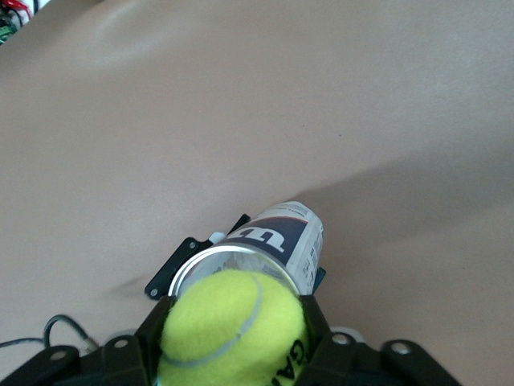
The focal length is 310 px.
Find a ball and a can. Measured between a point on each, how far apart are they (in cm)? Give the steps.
Ball: pixel (234, 331), depth ≈ 11.2 cm
Can: pixel (279, 244), depth ≈ 16.6 cm
Difference across the image ≈ 3.0 cm
Depth difference = 16.6 - 11.2 = 5.4 cm
Straight-line distance = √(difference across the image² + depth difference²) = √(3.0² + 5.4²) = 6.2 cm
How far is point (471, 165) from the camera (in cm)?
30.9
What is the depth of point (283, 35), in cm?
33.7
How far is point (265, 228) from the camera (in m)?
0.188
